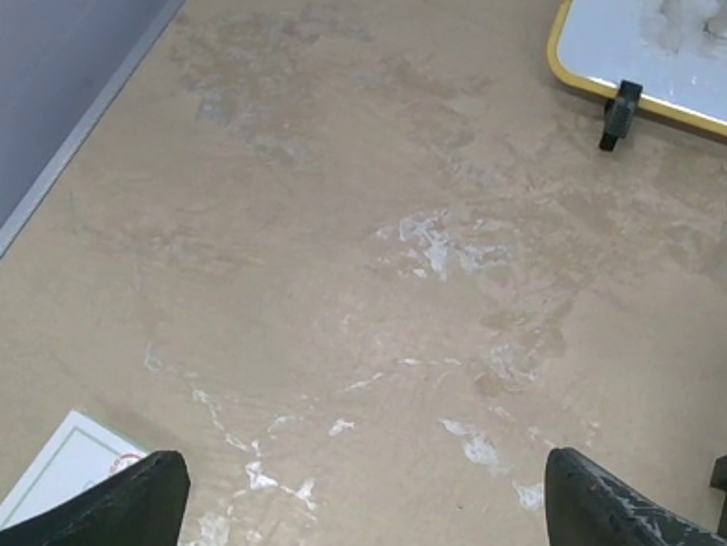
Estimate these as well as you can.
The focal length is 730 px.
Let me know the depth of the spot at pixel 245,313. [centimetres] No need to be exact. Looks like 41 centimetres.
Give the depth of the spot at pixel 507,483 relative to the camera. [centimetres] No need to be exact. It's 36 centimetres away.
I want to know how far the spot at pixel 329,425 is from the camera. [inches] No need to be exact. 15 inches from the camera.
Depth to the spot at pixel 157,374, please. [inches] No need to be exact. The spot at pixel 157,374 sits about 15 inches away.
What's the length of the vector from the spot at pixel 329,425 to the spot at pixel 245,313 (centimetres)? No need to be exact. Around 8 centimetres, point to point.
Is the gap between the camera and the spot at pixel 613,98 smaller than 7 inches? no
